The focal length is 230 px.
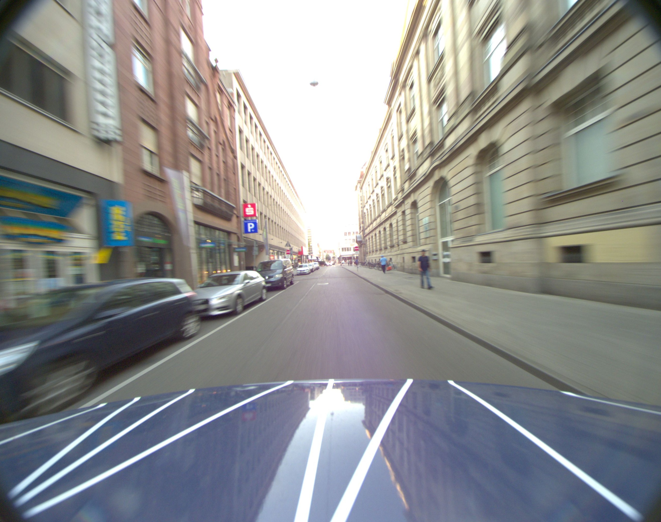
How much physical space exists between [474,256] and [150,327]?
11339mm

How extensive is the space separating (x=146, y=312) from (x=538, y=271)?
33.1 feet

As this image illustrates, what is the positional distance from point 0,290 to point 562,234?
581 inches

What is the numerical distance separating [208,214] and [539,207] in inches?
630

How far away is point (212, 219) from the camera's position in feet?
49.2

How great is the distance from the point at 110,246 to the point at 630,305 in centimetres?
1441

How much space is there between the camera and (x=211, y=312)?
6.79 metres

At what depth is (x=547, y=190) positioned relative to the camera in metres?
7.15

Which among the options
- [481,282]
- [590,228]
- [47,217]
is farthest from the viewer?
[481,282]

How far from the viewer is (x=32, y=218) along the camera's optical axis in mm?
6790

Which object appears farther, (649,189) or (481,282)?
(481,282)

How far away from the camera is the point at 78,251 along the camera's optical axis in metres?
7.41

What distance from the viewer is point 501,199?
950 centimetres

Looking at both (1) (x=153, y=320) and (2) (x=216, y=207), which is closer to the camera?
(1) (x=153, y=320)

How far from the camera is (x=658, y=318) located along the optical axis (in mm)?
4656

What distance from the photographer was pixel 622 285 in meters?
5.20

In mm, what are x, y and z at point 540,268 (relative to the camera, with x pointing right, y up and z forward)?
(6412, -132, 7118)

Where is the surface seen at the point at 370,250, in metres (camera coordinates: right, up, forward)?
(7.71, 2.58, 46.22)

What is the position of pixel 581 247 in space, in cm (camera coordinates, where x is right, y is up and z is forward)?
(650, 41, 604)

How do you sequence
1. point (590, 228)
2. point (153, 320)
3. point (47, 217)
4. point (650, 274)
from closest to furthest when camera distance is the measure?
point (153, 320) → point (650, 274) → point (590, 228) → point (47, 217)

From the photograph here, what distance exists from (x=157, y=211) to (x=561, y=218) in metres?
15.2

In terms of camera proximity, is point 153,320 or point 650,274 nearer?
point 153,320

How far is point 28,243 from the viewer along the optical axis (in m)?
6.13
